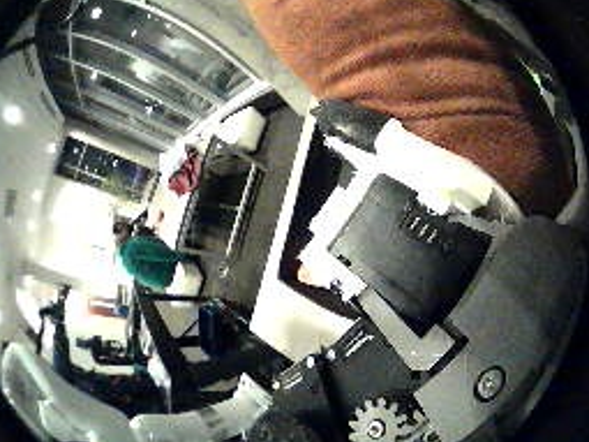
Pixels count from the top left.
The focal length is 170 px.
> What depth would a depth sensor at the camera report for pixel x=319, y=163 in cm? Digits only.
37.8
> How far from the camera would you say pixel x=167, y=315 is in cm? Digits only.
217.4
> So how far away from us is pixel x=317, y=179 in this picture in cm? Digits only.
37.6
